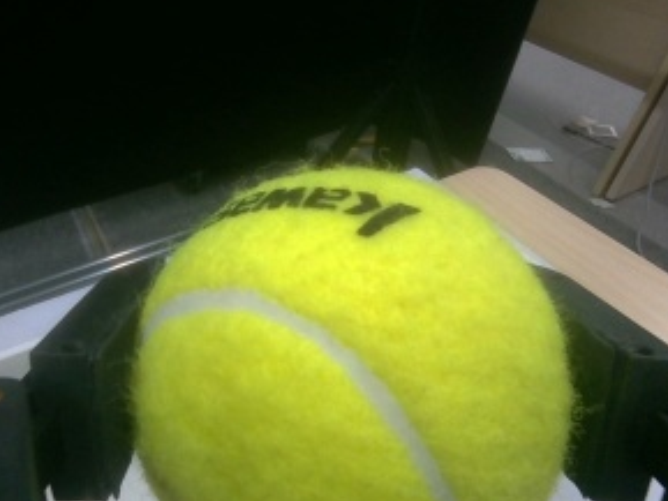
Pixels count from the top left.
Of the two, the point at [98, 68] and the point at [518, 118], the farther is the point at [518, 118].
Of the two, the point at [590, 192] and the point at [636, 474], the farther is the point at [590, 192].
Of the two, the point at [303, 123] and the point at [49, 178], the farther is the point at [303, 123].
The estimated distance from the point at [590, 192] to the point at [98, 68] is 147 cm.
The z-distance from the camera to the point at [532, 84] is 227 cm.
